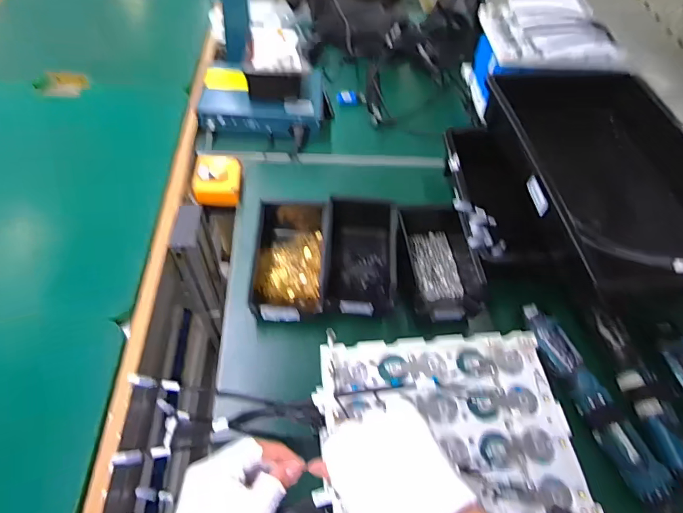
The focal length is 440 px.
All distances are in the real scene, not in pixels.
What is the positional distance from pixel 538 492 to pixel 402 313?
29.3cm

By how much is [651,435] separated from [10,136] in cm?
116.5

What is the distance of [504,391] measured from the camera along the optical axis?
0.460 m

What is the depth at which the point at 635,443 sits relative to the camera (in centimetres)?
55.2

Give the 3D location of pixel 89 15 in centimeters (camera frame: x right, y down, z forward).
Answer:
(-84.6, -81.0, 143.0)

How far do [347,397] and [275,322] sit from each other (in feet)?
0.749

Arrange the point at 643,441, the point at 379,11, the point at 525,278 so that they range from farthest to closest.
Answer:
the point at 379,11 > the point at 525,278 > the point at 643,441

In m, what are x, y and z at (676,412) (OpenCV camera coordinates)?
(0.441, 0.203, 0.590)

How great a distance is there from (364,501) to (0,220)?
0.884 m

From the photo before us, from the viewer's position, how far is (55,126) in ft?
2.886

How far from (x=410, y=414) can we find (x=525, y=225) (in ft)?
1.389

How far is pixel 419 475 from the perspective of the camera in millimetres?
340

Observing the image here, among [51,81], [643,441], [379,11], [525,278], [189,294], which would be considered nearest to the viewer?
[643,441]

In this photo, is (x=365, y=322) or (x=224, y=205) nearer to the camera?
(x=365, y=322)

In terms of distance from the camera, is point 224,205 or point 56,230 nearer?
point 224,205

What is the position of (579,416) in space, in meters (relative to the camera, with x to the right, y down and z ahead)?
(0.314, 0.210, 0.591)

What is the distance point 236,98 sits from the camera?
2.669ft

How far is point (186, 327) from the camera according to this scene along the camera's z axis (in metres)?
0.954

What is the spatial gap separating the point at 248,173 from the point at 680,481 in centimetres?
76.7

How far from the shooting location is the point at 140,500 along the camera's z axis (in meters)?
0.540

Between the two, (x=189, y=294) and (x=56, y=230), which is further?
(x=56, y=230)

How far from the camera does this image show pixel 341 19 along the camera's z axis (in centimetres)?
98.2

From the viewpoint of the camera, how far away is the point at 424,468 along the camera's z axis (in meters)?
0.341
